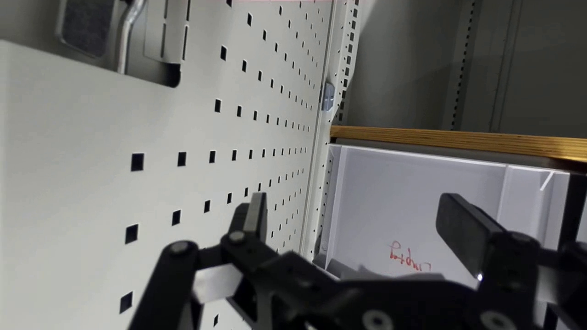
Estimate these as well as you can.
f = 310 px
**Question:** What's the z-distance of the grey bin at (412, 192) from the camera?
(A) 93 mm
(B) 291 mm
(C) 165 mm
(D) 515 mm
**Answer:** (D) 515 mm

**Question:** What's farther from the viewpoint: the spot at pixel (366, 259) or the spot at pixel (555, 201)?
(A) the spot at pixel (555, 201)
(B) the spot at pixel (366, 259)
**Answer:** (B) the spot at pixel (366, 259)

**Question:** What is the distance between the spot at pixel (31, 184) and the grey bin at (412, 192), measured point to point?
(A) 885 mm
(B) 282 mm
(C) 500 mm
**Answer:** (C) 500 mm

